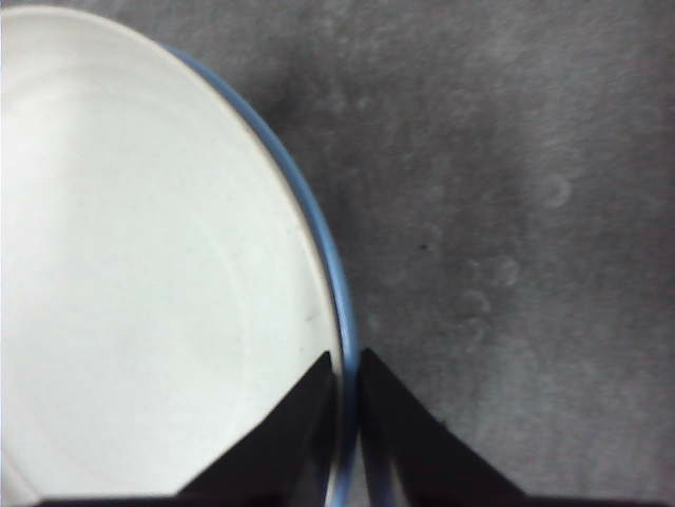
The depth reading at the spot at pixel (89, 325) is 0.16 meters.
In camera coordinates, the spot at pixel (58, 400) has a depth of 0.17 meters.
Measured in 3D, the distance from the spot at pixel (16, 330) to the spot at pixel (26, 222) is 0.04 meters.
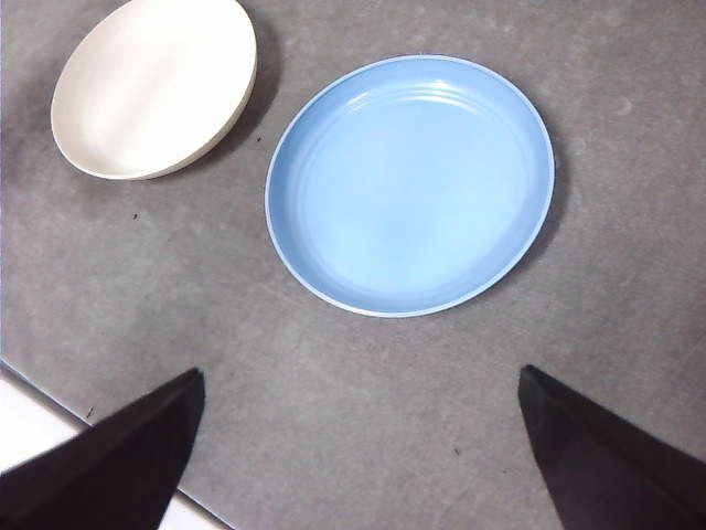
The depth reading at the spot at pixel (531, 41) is 0.38 meters.
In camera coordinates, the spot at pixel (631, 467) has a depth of 0.08 meters.
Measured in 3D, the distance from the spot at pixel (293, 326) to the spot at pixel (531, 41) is 0.28 meters.
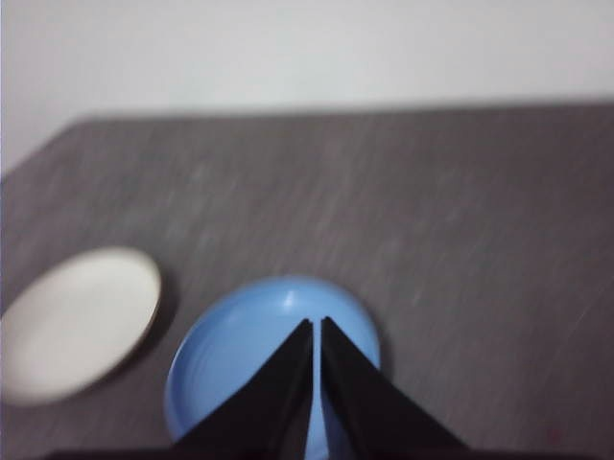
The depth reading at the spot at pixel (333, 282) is 0.49 meters.
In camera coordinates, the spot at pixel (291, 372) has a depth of 0.09 meters.
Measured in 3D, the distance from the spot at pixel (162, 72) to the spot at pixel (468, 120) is 0.55 meters.
